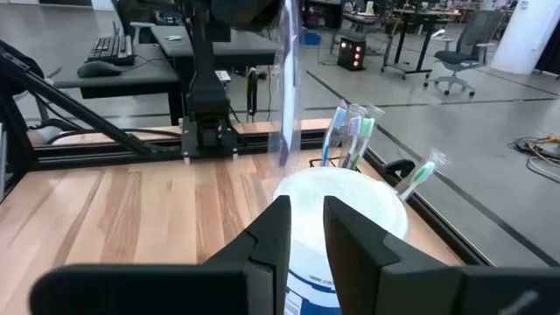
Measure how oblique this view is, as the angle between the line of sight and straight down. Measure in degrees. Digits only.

58

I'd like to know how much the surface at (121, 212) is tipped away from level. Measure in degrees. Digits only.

0

